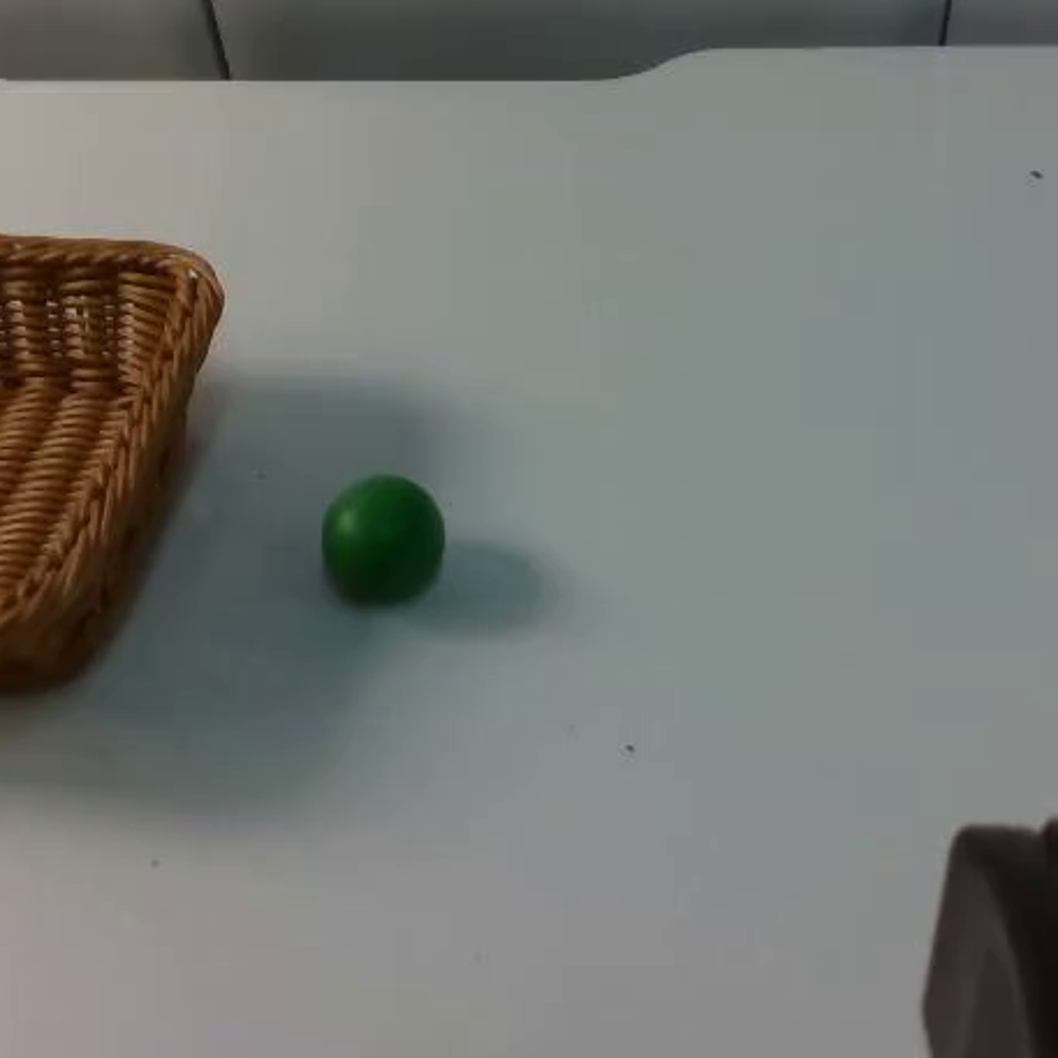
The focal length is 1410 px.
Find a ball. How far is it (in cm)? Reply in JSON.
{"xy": [385, 538], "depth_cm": 48.7}
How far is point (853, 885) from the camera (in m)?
0.427
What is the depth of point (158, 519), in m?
0.547
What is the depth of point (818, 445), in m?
0.553
